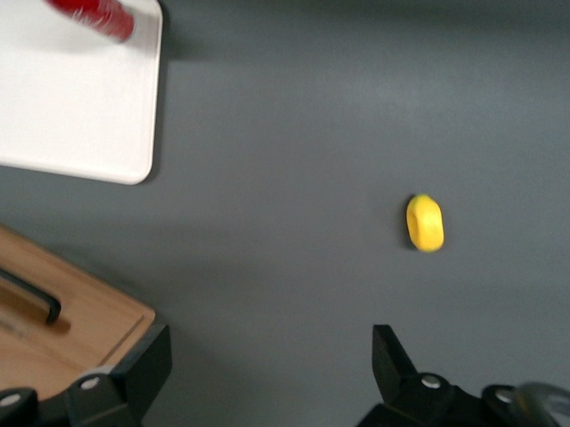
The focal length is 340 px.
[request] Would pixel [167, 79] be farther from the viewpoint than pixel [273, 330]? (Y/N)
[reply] N.
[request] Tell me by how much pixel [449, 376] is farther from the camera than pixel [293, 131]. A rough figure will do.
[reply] 9 centimetres.
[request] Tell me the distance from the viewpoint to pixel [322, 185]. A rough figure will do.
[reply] 52 centimetres.
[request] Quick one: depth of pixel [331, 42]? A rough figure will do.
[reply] 48 centimetres.
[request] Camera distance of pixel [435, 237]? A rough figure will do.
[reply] 49 centimetres.
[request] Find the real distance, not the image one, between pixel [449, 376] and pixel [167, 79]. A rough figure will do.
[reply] 67 centimetres.
